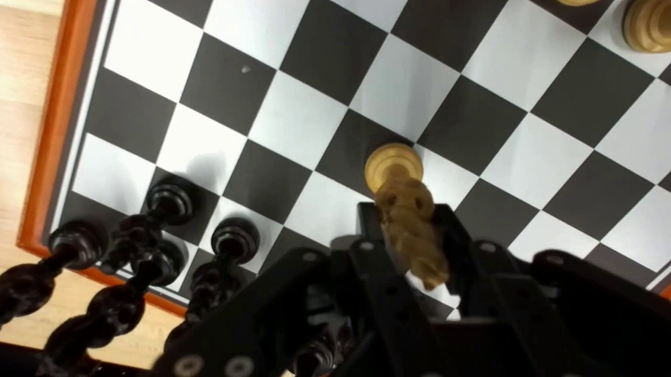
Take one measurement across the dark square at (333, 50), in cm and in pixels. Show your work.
Real span ≈ 3.8 cm
Edges: (296, 30), (368, 69)
Apparent span = √((368 - 296)² + (69 - 30)²) = 82 px
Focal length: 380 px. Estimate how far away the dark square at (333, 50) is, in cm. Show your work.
Distance = focal length × real span / apparent span = 380 × 3.8 / 82 = 17.6 cm
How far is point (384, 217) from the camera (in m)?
0.160
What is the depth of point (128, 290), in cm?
19.7
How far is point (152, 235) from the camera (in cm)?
18.0
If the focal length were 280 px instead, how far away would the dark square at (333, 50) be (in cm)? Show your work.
Distance = focal length × real span / apparent span = 280 × 3.8 / 82 = 13.0 cm
